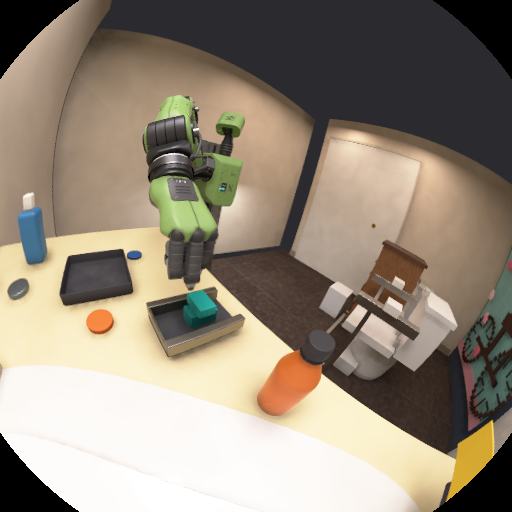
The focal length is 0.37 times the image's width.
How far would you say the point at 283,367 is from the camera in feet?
0.53

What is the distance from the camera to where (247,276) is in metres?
2.27

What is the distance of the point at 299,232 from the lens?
3.12 m

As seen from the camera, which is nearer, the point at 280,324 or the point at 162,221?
the point at 162,221

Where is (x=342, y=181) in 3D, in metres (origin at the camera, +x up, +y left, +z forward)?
(1.079, -1.253, 2.371)

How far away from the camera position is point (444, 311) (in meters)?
0.68

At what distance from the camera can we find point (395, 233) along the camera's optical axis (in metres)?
1.94

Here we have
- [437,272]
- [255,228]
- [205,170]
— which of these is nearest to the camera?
[205,170]

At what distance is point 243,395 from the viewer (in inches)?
8.04

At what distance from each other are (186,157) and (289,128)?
2.87 metres

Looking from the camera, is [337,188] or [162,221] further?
[337,188]

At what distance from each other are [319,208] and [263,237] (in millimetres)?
1047

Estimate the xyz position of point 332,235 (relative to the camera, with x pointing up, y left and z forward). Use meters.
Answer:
(0.305, -1.139, 2.621)

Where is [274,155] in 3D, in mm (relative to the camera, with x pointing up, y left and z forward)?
(1463, -269, 2452)

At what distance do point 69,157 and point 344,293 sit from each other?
2987mm

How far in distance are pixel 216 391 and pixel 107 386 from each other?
5.83 inches

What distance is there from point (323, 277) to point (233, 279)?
146.1 cm

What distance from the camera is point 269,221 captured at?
10.068 feet

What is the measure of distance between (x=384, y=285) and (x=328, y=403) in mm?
1377

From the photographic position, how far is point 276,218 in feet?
10.35

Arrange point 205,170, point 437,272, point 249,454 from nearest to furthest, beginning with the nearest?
point 249,454 < point 205,170 < point 437,272

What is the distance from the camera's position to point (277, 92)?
188.6 cm

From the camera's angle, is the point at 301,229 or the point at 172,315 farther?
the point at 301,229
